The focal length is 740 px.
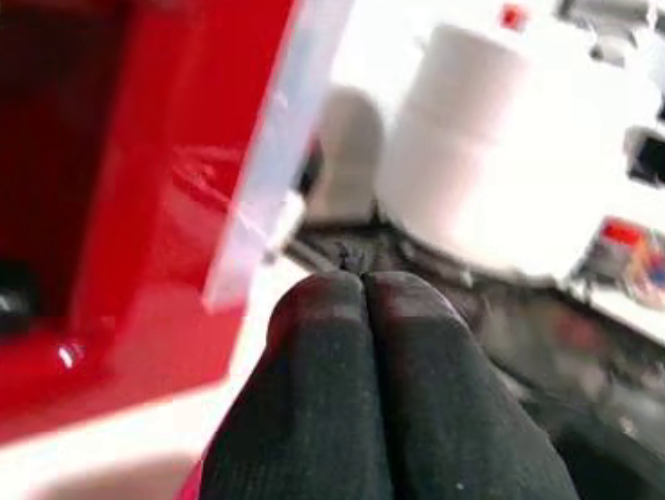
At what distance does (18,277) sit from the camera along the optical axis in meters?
0.30

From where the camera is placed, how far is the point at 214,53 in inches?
10.75

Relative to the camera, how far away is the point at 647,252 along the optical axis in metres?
0.84

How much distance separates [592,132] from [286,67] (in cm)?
31.7

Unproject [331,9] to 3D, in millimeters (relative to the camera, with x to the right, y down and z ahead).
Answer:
(-1, -103, 311)

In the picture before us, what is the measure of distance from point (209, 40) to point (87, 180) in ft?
0.24

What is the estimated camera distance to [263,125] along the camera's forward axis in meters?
0.31

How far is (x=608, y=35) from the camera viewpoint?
91.6cm

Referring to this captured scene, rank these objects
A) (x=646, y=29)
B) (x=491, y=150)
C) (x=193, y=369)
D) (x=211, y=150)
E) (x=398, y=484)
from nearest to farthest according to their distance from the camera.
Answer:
(x=398, y=484)
(x=211, y=150)
(x=193, y=369)
(x=491, y=150)
(x=646, y=29)

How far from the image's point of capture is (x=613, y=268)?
0.85 meters

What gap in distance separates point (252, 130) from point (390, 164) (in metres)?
0.31

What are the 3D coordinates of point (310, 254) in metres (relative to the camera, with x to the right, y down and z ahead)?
(-0.019, 0.004, 0.592)

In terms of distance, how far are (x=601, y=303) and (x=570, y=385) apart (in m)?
0.31

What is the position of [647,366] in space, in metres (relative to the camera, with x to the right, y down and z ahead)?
(0.257, 0.095, 0.612)

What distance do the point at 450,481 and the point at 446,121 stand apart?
520 millimetres

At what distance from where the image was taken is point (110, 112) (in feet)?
0.88

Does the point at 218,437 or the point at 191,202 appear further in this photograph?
the point at 191,202

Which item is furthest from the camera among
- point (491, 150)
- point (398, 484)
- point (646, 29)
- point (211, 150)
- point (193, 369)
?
point (646, 29)

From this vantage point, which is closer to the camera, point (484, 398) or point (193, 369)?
point (484, 398)

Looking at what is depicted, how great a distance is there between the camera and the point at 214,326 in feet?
1.17

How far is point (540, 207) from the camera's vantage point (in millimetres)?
558

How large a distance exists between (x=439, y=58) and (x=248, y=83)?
310 millimetres

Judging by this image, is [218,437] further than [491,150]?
No
